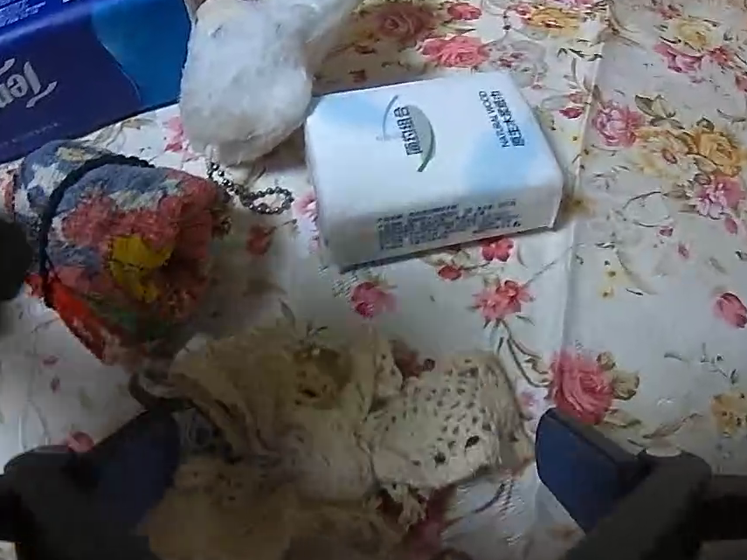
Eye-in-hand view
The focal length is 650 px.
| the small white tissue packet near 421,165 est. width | 2.8 inches |
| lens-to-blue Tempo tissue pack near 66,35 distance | 8.4 inches |
